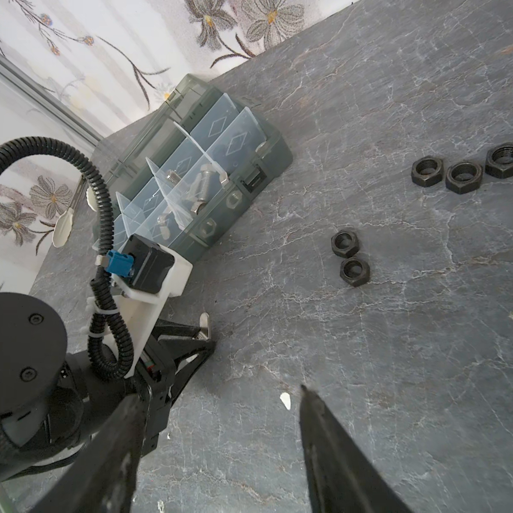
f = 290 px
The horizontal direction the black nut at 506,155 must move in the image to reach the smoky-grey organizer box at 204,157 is left.
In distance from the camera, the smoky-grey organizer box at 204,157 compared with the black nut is farther.
